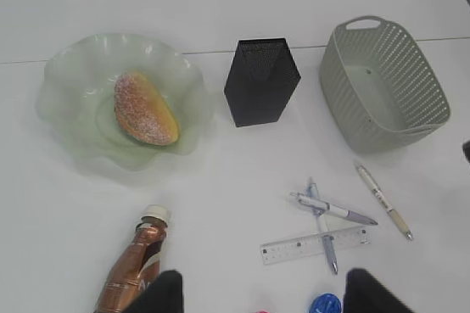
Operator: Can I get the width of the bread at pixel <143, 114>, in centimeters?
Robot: roughly 7 centimeters
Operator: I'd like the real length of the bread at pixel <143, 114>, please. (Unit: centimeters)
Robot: roughly 11 centimeters
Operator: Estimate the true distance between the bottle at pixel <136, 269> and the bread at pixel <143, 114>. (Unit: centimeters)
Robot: roughly 20 centimeters
